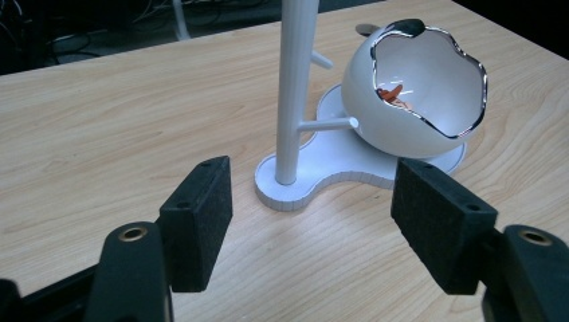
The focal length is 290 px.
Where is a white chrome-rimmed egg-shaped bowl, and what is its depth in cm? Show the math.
Pixel: (415, 124)
Edges: (362, 44), (464, 141)
Size in pixels = sqrt((464 - 362)**2 + (141 - 44)**2) = 141 px
True size ~ 12.2 cm
Depth = focal length * true size / size in pixels = 290 * 12.2 / 141 = 25.1 cm
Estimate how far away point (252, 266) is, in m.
0.23
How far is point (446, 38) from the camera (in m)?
0.29
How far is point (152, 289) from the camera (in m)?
0.05
